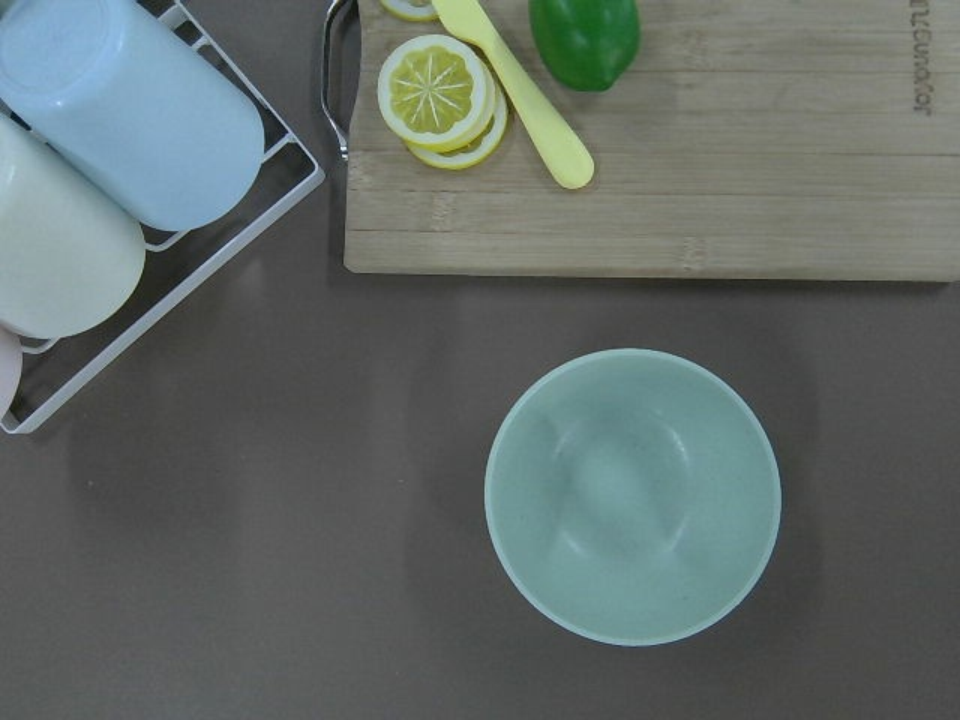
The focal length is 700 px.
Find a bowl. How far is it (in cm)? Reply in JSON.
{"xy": [632, 494], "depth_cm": 37.7}
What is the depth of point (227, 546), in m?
0.39
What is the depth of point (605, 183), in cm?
37.9
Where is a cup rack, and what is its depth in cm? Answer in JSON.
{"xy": [62, 366], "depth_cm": 39.9}
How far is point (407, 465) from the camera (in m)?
0.39
